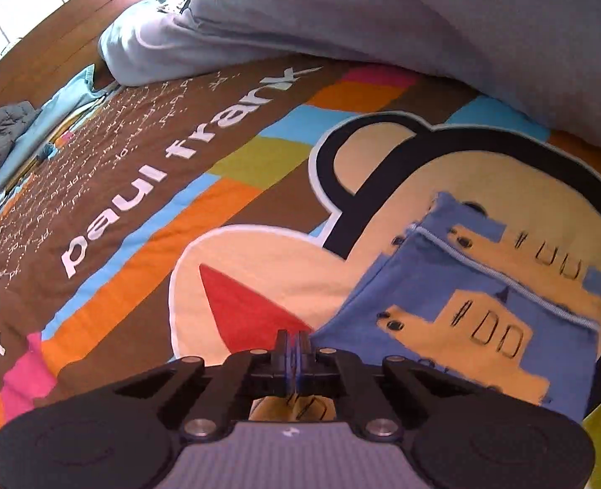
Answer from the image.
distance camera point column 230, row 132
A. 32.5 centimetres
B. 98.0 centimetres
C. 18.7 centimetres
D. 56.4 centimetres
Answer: A.
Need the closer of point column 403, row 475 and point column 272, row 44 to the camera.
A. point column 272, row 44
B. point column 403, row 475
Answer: B.
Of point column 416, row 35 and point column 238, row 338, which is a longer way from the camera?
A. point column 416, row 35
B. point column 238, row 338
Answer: A.
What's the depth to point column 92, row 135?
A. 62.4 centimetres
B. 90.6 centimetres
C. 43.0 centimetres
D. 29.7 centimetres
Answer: A.
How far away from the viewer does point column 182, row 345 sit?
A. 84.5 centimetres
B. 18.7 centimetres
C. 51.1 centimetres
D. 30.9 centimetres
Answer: B.
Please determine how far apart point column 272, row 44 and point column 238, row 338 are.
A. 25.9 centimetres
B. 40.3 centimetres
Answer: B.
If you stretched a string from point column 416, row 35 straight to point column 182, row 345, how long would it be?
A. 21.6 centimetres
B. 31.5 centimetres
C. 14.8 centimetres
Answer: B.
